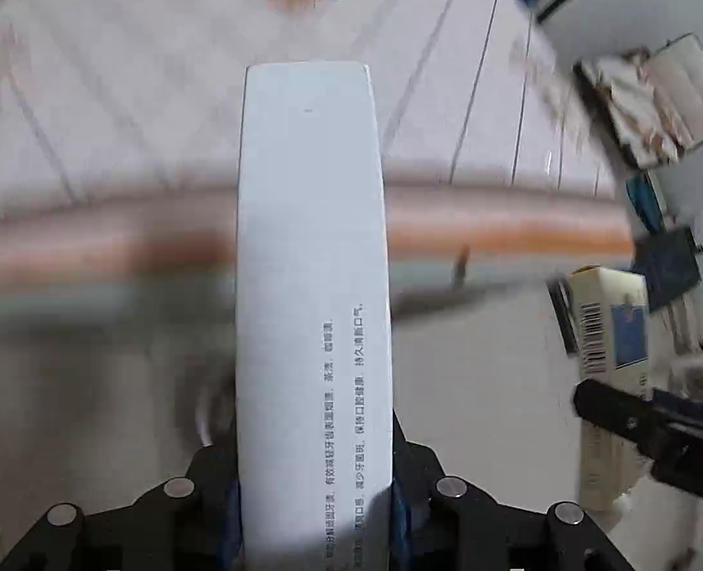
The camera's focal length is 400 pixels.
closest between the point at [518, 93] and the long white box seen at [313, 282] ... The long white box seen at [313, 282]
nearest to cam (the point at [372, 356]|the point at [6, 498]) ... The point at [372, 356]
the point at [232, 513] depth (from camera) ... 7.3 cm
